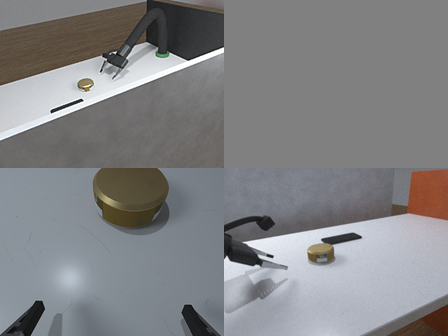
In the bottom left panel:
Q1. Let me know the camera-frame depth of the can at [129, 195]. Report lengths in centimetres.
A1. The camera is 13.0cm from the can at [129, 195].

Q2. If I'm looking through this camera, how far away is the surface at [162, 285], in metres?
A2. I'd say 0.125m.

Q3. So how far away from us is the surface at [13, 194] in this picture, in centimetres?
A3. About 17.7cm.

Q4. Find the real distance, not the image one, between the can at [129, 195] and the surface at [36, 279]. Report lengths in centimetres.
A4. They're about 12.3cm apart.

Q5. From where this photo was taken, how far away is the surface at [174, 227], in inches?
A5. I'd estimate 6.2in.

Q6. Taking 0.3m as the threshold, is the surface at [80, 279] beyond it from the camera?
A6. No.

